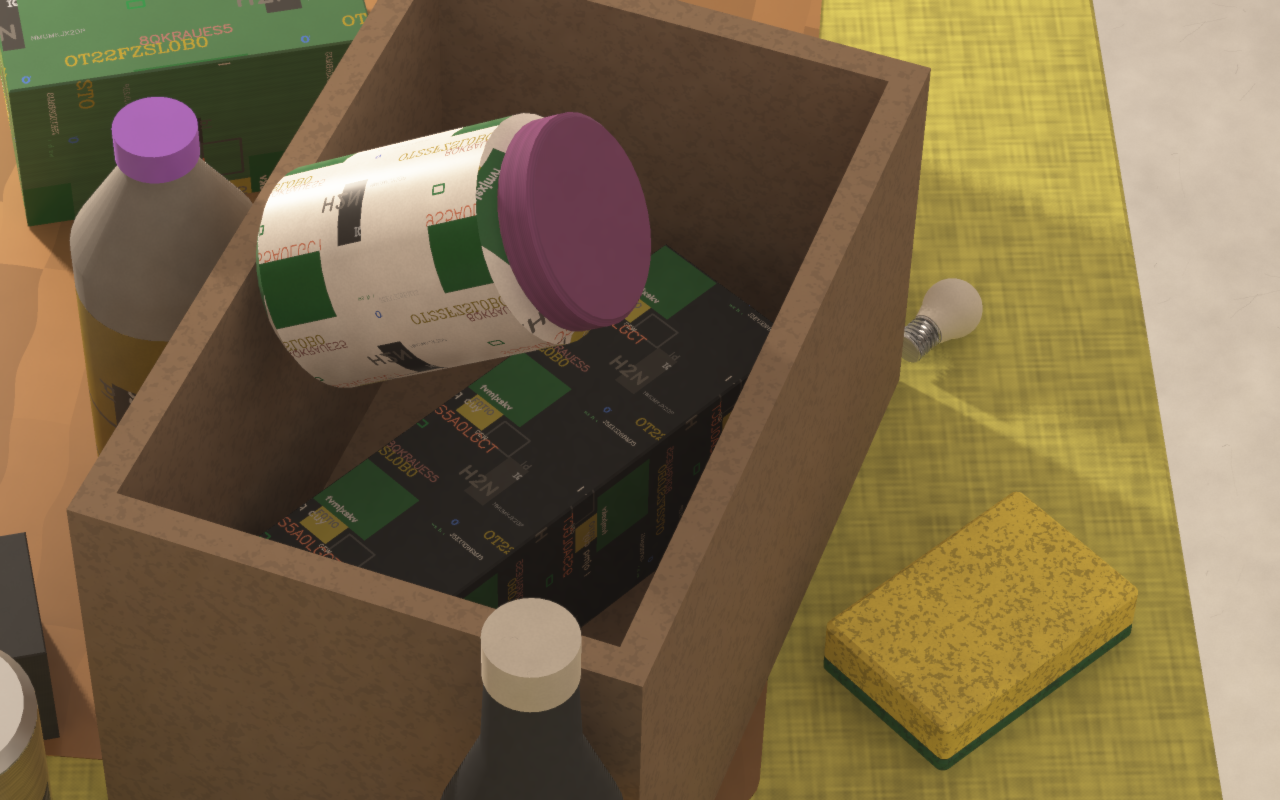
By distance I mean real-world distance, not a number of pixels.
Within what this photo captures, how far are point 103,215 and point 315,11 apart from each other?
205 mm

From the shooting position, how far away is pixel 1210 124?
8.622ft

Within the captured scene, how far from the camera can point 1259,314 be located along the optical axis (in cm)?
251.5

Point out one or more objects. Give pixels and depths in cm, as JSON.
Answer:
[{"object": "sponge", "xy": [979, 629], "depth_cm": 143.6}]

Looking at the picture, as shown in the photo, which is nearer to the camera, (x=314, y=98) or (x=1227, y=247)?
(x=314, y=98)

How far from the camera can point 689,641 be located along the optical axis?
50.72 inches

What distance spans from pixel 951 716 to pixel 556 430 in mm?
176

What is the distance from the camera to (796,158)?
4.801 ft

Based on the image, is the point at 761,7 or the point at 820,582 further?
the point at 761,7

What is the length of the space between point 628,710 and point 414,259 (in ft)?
0.565

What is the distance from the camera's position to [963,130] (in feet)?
5.392

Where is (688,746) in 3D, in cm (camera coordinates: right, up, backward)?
(1.6, -11.8, -133.8)

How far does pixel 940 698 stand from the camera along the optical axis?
141.4cm

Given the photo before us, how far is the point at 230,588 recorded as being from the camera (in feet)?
4.193

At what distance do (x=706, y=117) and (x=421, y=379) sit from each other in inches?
6.54

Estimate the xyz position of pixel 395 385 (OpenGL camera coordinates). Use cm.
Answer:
(-9.6, 0.6, -154.0)

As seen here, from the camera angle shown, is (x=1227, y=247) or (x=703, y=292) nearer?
(x=703, y=292)

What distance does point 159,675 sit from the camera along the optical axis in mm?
1331
